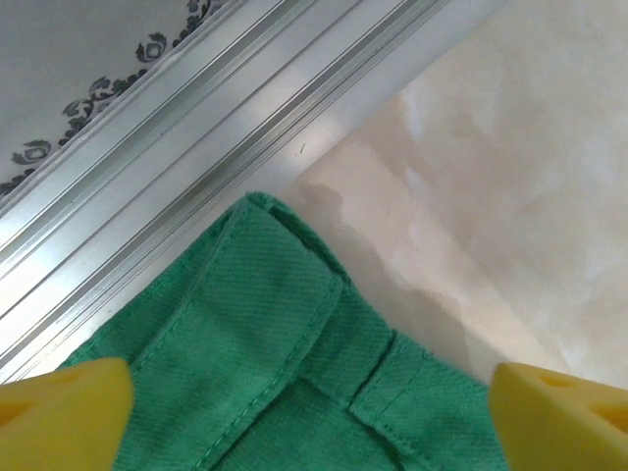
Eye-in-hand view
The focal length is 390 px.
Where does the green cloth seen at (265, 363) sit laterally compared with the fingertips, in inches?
left 0.5
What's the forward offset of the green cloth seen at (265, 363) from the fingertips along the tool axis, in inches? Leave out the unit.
0.2
